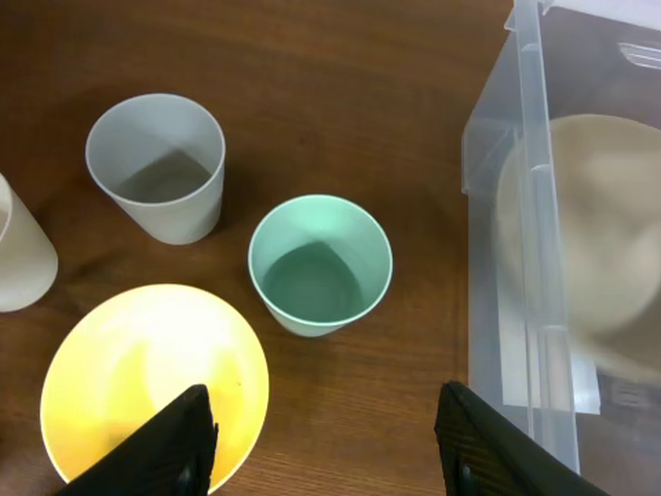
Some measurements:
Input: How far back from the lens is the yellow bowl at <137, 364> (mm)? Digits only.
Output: 286
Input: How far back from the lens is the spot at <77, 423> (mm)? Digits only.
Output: 252
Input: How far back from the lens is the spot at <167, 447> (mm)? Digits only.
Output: 69
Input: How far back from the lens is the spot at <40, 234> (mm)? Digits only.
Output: 276
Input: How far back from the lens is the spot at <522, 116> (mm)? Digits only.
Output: 250
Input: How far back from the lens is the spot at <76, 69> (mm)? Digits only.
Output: 376
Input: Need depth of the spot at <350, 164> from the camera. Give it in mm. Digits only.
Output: 371
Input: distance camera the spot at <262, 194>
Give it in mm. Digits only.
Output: 351
